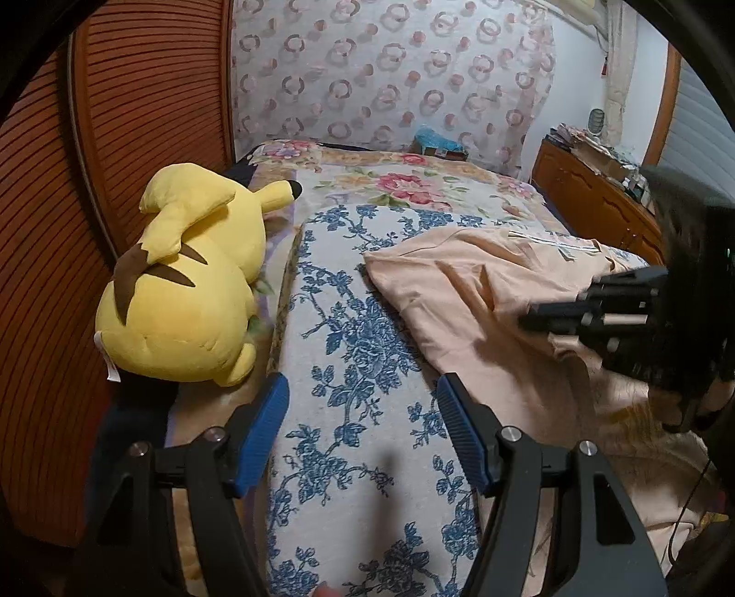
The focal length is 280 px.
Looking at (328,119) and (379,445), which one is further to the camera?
(328,119)

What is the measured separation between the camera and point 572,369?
6.67 inches

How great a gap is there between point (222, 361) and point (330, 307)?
0.717ft

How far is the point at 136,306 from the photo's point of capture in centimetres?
25.5

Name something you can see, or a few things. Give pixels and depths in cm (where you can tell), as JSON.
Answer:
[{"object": "rose-patterned blanket", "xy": [404, 188], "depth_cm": 97.4}, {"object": "ribbed wooden wardrobe", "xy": [115, 138]}, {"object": "yellow plush toy", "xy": [183, 285], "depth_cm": 30.4}, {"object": "peach garment", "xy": [464, 294], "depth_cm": 21.3}, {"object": "cluttered wooden cabinet", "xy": [597, 193]}]

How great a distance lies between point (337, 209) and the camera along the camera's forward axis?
298mm

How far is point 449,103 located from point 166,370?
2082 mm

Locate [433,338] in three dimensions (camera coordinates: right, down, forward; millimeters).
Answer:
(45, 21, 179)

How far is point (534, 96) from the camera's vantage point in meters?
1.334

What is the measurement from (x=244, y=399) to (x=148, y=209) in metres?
0.343

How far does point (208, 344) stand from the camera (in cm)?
30.9

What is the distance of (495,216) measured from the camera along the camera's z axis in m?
0.934

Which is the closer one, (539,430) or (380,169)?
(539,430)

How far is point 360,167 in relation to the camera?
107.9cm

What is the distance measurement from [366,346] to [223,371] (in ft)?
0.876

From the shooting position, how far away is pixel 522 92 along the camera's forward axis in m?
1.332

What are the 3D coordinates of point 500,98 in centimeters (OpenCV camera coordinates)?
(95.1, -144.6, 141.2)

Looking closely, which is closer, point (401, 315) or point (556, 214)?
point (401, 315)
